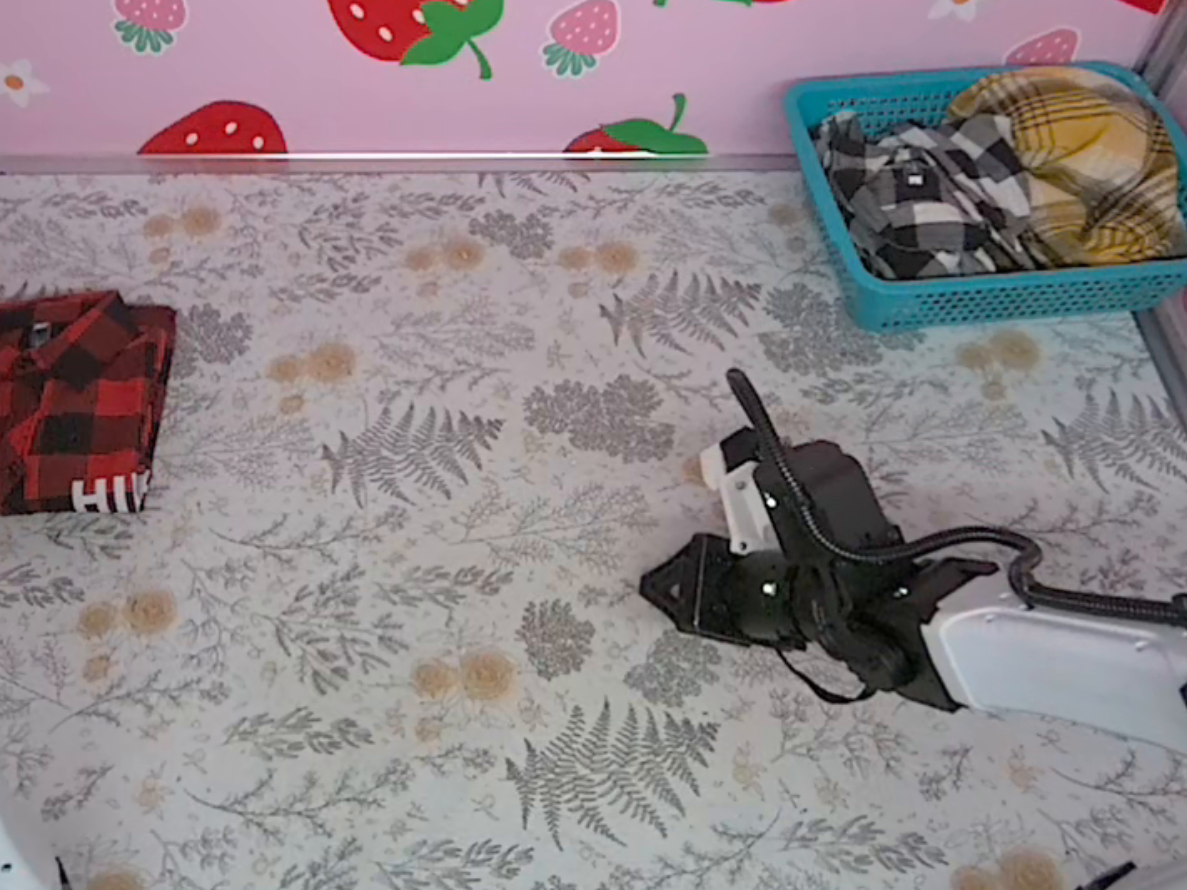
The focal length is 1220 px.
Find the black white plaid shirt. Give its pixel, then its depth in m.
(919, 201), 1.064 m
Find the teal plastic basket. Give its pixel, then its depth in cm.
(980, 192), 109.0 cm
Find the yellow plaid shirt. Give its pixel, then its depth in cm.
(1099, 176), 108.6 cm
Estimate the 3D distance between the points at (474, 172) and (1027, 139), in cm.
51.7
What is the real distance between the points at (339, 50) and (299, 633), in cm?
54.0
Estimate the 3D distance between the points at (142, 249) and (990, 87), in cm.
82.5
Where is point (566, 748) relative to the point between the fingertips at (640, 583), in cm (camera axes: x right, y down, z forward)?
-5.8, 10.8, -4.1
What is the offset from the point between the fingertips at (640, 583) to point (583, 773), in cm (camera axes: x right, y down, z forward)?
-4.8, 12.1, -5.3
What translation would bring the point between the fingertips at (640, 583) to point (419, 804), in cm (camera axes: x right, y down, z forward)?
-16.2, 13.6, -6.6
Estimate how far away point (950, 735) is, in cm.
87.1
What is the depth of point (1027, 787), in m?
0.85
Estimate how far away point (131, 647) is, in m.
0.92
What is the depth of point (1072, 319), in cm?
110.6
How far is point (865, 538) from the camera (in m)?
0.73
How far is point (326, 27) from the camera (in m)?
1.15
